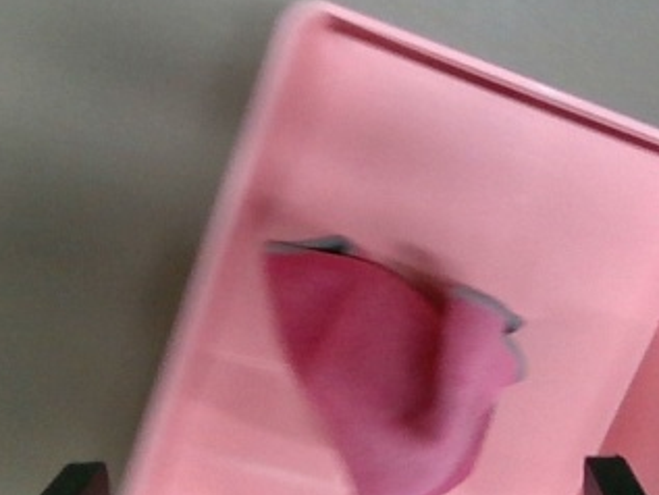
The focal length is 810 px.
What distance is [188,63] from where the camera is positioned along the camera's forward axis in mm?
388

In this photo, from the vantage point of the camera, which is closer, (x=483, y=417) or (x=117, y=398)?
(x=483, y=417)

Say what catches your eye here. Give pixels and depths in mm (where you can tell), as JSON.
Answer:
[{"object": "cloth", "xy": [389, 373], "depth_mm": 378}, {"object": "bin", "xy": [566, 107]}]

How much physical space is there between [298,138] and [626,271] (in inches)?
7.18

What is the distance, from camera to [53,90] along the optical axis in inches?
15.60

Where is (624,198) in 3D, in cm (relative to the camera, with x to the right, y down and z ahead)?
(15.0, -2.4, 39.6)

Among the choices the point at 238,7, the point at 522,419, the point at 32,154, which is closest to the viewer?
the point at 238,7

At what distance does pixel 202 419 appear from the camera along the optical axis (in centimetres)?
44.6

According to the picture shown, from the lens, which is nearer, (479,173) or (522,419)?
(479,173)

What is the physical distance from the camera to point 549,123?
15.20 inches

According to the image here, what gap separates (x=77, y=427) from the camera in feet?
1.483

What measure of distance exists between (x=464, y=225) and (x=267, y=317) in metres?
0.112

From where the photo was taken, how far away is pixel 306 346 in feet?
1.286

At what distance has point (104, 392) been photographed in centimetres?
44.5

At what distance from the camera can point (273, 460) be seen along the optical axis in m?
0.451

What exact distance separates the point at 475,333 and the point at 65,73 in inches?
9.25

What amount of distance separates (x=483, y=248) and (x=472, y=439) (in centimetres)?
9.4

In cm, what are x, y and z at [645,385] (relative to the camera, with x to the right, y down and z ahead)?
(16.5, 7.2, 41.4)
